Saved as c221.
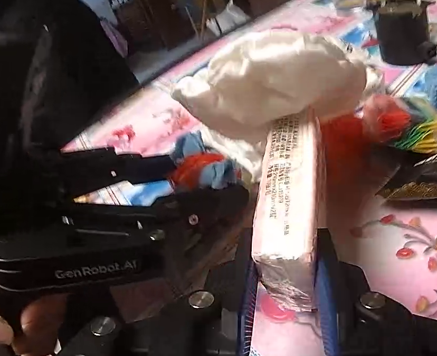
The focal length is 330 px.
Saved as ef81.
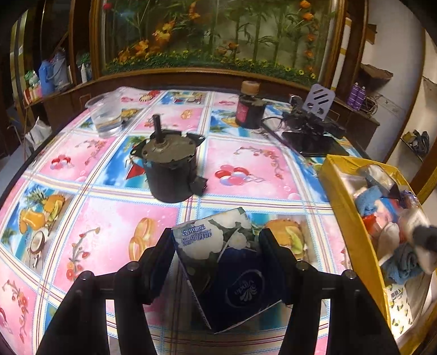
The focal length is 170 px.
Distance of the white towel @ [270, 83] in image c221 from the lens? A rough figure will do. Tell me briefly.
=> Around 0.13 m.
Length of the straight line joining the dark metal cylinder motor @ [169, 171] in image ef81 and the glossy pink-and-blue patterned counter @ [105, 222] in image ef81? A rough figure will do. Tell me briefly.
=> About 0.10 m.
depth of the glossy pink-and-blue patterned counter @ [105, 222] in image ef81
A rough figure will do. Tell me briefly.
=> 0.16 m, roughly.
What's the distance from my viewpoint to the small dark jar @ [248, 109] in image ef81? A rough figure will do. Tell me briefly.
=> Roughly 0.31 m from the viewpoint.
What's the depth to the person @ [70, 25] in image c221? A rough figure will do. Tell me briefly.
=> 0.48 m, roughly.
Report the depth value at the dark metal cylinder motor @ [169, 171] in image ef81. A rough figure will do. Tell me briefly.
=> The depth is 0.16 m.
